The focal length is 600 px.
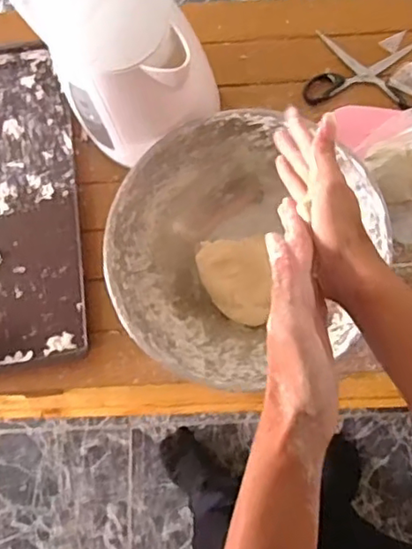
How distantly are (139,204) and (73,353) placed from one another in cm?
17.7

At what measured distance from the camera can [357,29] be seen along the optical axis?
67.6 centimetres

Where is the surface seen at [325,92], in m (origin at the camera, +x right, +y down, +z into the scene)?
(0.138, -0.212, 0.665)

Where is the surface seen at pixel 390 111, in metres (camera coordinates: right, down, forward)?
(0.209, -0.185, 0.645)

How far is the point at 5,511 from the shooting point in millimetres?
1420

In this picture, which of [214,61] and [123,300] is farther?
[214,61]

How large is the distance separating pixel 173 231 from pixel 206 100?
0.488ft

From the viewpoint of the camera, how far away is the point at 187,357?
0.585m

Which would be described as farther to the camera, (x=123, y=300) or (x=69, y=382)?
(x=69, y=382)

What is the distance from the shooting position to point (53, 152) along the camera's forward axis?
695 mm

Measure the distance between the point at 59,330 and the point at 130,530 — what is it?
2.856 feet

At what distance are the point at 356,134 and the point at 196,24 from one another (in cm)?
22.9

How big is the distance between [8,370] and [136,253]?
18.6 centimetres

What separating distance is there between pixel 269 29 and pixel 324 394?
18.61 inches

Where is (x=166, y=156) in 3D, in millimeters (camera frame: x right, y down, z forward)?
(-39, -122, 605)

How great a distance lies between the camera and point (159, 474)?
136.9cm

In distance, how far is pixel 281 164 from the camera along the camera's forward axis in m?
0.543

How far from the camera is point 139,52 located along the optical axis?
19.39 inches

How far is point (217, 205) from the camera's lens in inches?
26.24

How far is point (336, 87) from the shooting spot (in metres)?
0.663
